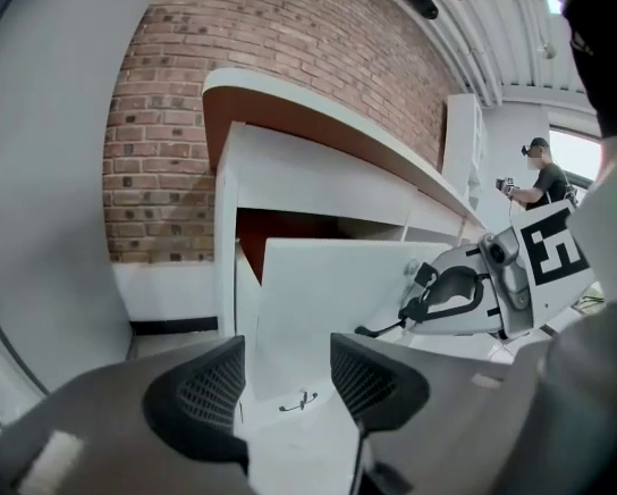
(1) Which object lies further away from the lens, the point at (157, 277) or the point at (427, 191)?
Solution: The point at (157, 277)
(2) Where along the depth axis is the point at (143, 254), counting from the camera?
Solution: About 510 mm
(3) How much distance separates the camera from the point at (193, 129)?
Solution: About 471 mm
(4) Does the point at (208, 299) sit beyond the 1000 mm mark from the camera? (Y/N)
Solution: N
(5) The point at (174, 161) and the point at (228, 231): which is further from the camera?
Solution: The point at (174, 161)
